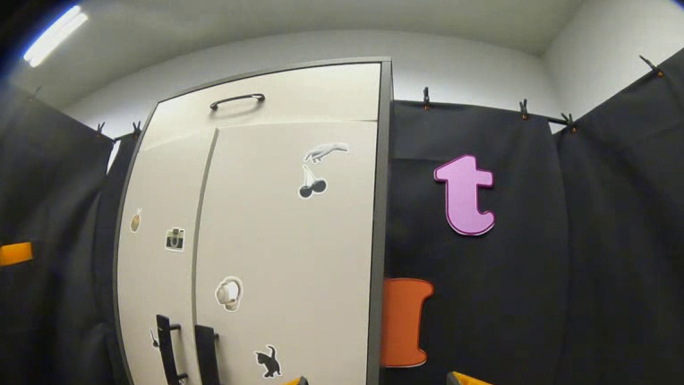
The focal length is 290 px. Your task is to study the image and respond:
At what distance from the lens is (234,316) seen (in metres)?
0.37

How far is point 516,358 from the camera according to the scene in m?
0.65

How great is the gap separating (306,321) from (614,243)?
0.97 m

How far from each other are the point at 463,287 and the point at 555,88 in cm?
204.6

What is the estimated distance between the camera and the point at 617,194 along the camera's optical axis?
2.096ft

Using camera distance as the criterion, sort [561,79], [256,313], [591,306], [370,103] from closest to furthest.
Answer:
[256,313] → [370,103] → [591,306] → [561,79]

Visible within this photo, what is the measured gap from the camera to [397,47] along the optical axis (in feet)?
6.12

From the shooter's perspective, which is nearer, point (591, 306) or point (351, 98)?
point (351, 98)

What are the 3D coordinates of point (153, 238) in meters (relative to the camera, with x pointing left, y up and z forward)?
(0.372, -0.081, 0.468)

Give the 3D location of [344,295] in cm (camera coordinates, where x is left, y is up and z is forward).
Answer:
(-0.1, -15.5, 35.7)

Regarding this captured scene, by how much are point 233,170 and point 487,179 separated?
2.606ft

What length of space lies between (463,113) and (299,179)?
0.94m

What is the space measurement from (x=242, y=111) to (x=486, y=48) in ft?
7.32

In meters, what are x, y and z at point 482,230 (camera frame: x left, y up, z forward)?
(-0.442, -0.124, 0.822)

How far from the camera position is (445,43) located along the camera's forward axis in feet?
6.20

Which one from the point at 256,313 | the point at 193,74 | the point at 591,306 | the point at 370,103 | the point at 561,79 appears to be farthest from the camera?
the point at 193,74

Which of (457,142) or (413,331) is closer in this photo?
(413,331)

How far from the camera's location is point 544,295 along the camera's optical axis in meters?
0.72

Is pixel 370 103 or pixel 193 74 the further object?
pixel 193 74

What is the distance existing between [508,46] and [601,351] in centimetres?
256.4

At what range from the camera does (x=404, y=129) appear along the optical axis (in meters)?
1.04

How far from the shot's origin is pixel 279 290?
0.37m

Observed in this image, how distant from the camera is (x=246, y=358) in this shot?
0.35 meters
